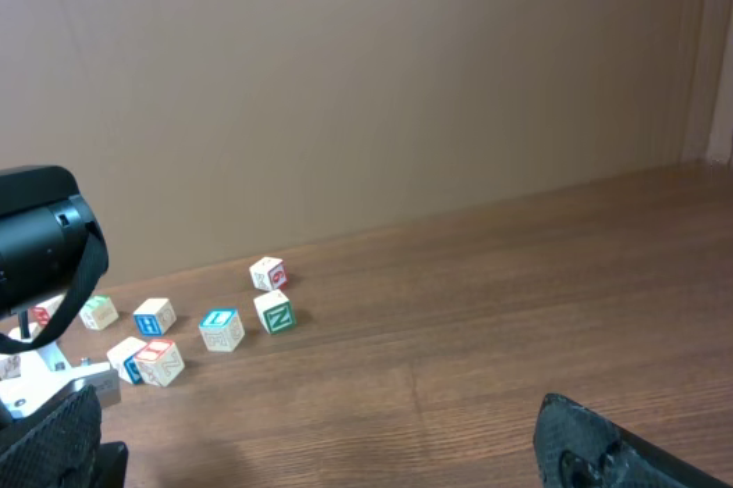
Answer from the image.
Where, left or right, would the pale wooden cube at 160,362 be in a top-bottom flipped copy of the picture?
left

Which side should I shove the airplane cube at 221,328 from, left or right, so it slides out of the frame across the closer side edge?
right

